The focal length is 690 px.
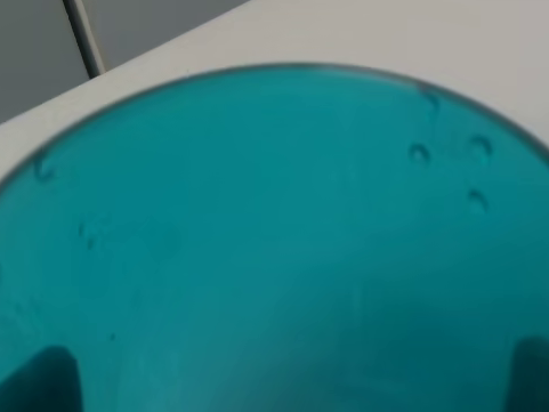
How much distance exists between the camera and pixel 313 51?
256 millimetres

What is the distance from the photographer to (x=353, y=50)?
25.5 cm

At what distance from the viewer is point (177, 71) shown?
0.253 metres

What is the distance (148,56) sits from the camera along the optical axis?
262 millimetres

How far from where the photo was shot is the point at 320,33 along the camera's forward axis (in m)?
0.265

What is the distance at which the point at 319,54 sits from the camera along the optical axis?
25.5cm

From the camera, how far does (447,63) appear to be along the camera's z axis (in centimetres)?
24.4

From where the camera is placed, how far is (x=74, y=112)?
0.788ft
